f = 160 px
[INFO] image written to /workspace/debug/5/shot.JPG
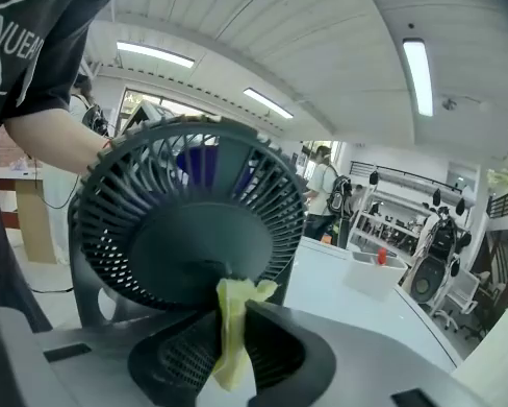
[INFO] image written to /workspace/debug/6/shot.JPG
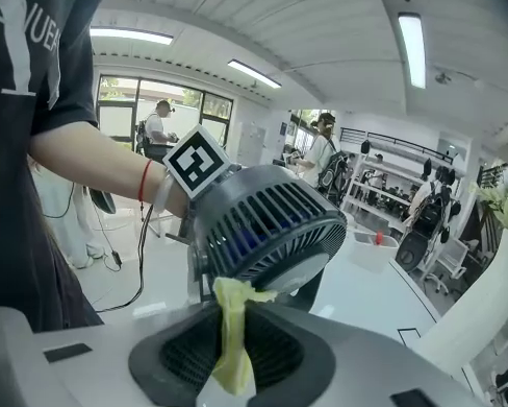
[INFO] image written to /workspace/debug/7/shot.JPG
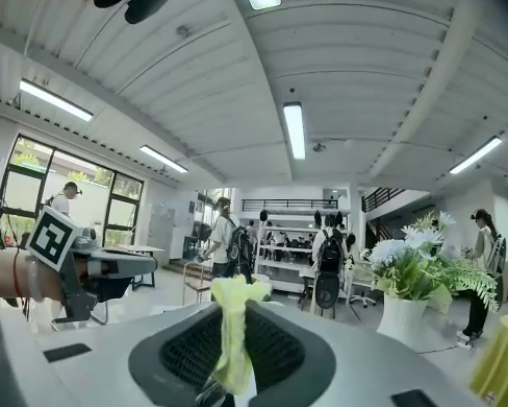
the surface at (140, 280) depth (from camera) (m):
2.43
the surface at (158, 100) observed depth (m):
1.86
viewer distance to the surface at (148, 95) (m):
1.73
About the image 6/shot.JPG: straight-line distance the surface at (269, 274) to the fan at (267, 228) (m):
0.04
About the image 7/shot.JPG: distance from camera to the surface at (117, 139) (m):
2.58
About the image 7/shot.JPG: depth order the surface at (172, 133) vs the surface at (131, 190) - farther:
surface at (131, 190)
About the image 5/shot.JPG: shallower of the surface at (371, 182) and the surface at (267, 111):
surface at (371, 182)
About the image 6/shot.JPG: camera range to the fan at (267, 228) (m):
0.10
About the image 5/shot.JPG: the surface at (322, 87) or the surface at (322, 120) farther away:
surface at (322, 120)
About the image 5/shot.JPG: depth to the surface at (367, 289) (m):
0.27
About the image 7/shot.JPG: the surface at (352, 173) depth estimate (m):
3.56
